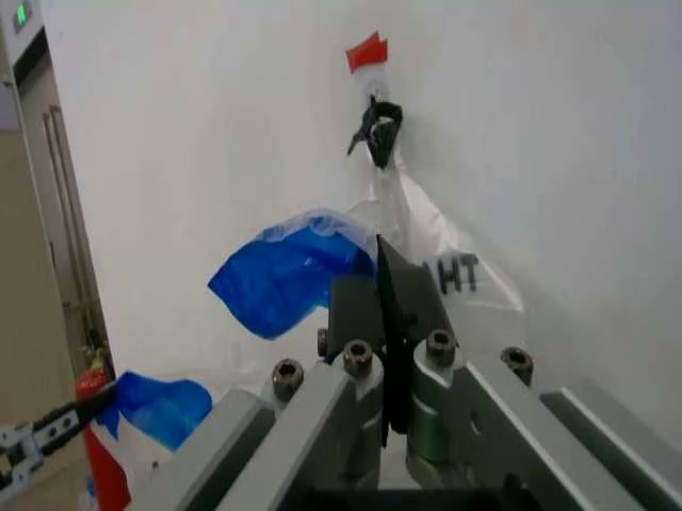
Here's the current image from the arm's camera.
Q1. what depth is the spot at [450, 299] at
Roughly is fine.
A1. 0.41 meters, roughly.

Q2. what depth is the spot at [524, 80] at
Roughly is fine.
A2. 0.39 meters, roughly.

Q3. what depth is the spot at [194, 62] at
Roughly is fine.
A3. 0.62 meters, roughly.

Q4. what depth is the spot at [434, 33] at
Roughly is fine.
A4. 0.43 meters, roughly.

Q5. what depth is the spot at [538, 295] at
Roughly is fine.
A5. 0.40 meters, roughly.

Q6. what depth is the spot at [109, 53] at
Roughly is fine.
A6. 0.72 meters, roughly.

